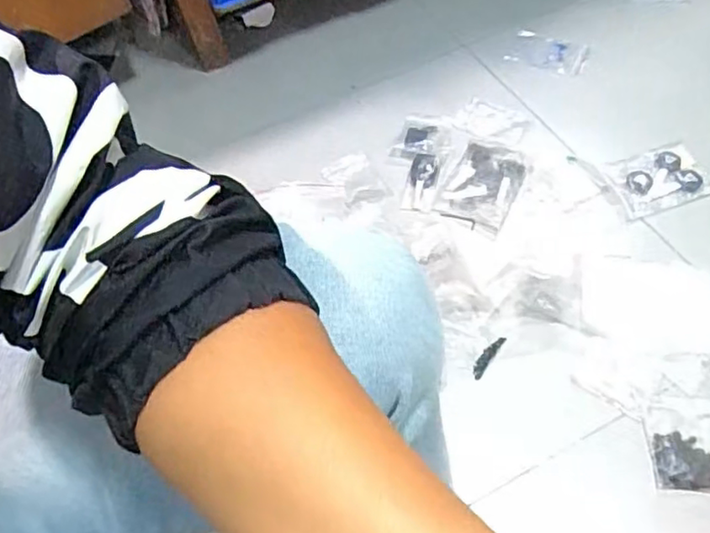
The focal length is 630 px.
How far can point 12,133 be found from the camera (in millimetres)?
182

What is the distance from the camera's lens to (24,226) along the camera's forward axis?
0.187m

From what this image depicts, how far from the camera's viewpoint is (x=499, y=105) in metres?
0.917

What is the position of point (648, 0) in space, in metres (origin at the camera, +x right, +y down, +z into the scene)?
(0.471, -0.427, 0.972)

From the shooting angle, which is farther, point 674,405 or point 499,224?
point 499,224

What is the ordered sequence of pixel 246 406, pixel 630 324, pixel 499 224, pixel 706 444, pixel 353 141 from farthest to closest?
pixel 353 141
pixel 499 224
pixel 630 324
pixel 706 444
pixel 246 406

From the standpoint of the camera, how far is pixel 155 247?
0.203 m

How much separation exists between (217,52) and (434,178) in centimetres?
44.2

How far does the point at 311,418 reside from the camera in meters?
0.190

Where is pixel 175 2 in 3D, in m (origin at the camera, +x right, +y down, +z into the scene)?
(-0.273, -0.400, 0.914)

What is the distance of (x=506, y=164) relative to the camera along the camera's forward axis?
2.730 ft

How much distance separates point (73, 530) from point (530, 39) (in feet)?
3.062

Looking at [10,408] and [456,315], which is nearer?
[10,408]

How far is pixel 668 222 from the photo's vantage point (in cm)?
78.4

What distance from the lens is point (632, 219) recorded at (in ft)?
2.604

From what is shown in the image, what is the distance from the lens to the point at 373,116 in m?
0.944

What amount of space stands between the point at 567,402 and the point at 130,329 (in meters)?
0.585

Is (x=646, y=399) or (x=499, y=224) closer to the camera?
(x=646, y=399)

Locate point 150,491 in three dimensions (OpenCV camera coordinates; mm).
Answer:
(-89, 96, 282)

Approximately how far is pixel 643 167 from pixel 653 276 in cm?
17.3

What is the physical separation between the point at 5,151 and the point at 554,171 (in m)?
0.769

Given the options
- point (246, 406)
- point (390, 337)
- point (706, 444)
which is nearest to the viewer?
point (246, 406)

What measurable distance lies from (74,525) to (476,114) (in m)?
0.777
